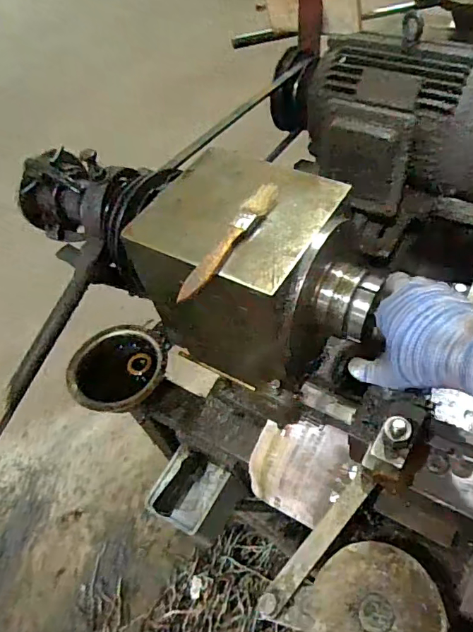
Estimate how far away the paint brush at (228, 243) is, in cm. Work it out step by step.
Edges: (276, 185), (176, 299)
True size parallel to the image plane ≈ 13.5 cm
Size in pixels = √((276 − 176)² + (299 − 185)²) = 152 px
Focal length ≈ 470 px
Distance from the camera = focal length × true size ÷ size in pixels = 470 × 13.5 ÷ 152 = 41.7 cm
